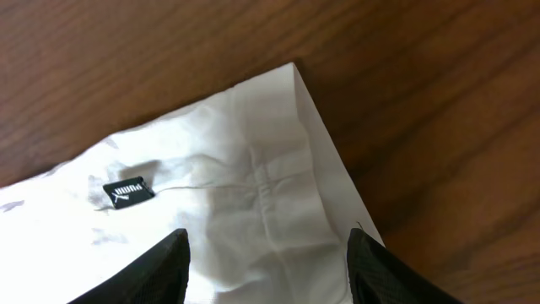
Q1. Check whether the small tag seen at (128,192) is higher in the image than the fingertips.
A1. Yes.

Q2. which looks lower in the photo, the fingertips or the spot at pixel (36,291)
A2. The spot at pixel (36,291) is lower in the photo.

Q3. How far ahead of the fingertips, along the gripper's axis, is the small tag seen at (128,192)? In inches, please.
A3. Along where the gripper points, the separation between its tips and the small tag seen at (128,192) is 1 inch.

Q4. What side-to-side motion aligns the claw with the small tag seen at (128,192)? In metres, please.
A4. The lateral shift required before the jaws line up with the small tag seen at (128,192) is 0.06 metres to the left.

